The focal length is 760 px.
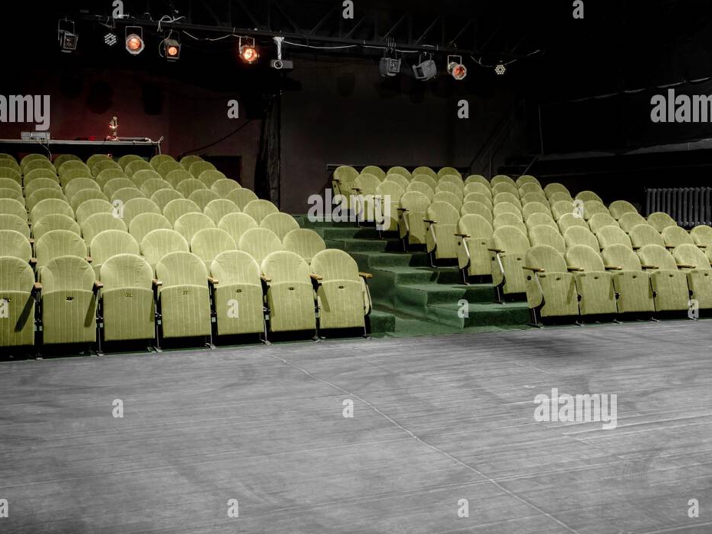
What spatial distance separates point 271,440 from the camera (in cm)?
250

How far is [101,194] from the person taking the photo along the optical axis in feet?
18.7

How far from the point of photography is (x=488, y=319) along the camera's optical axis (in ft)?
16.3

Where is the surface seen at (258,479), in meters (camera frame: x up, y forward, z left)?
(-0.59, 2.13, 0.27)

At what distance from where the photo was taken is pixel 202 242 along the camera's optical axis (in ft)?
15.4

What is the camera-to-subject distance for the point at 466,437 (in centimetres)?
254

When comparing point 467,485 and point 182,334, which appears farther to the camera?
point 182,334

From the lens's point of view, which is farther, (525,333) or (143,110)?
(143,110)

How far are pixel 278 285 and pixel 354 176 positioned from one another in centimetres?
385

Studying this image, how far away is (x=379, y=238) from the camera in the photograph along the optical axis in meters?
6.62

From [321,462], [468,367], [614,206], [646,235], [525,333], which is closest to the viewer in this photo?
[321,462]

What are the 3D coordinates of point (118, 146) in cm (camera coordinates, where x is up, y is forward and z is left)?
(129, 808, 256)

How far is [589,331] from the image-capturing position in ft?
15.6

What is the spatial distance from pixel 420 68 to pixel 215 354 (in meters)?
5.71

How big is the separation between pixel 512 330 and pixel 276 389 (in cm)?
206

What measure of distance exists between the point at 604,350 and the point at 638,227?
8.08 ft

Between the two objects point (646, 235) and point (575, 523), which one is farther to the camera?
point (646, 235)

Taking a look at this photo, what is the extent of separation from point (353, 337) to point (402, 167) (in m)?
4.68

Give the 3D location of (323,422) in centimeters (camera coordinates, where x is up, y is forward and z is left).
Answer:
(-55, 270, 12)

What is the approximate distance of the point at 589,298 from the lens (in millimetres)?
5046

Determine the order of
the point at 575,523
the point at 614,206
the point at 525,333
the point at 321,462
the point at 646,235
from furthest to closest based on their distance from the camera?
the point at 614,206 > the point at 646,235 > the point at 525,333 > the point at 321,462 > the point at 575,523

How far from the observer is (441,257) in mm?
5835

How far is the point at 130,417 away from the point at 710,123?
6.77m
